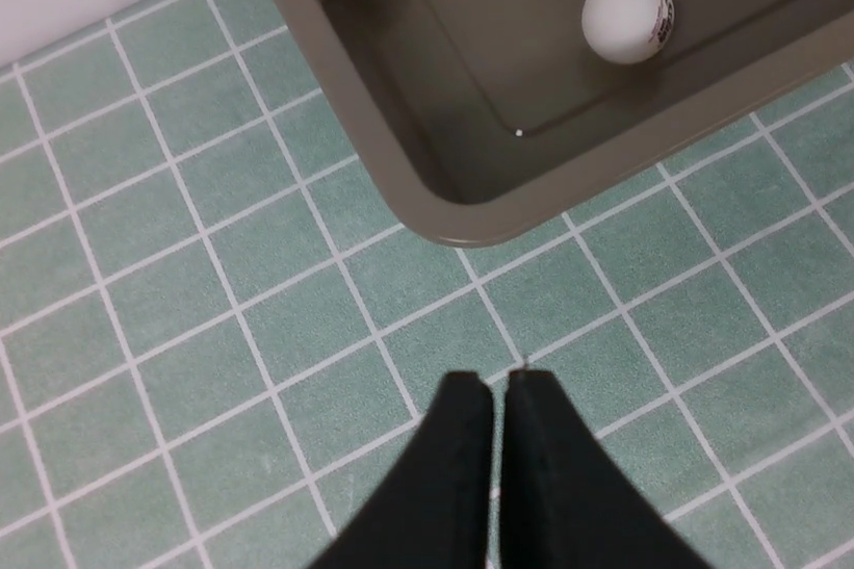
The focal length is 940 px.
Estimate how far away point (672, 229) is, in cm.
40.2
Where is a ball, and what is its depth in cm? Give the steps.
Position in the image: (630, 5)
Opposite edges: (581, 17), (673, 17)
Span in the image = 673 − 581 = 92 px
True span ≈ 3.9 cm
Distance = focal length × true span / span in the image = 940 × 3.9 / 92 = 39.8 cm
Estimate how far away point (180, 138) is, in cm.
43.2
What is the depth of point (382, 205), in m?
0.414
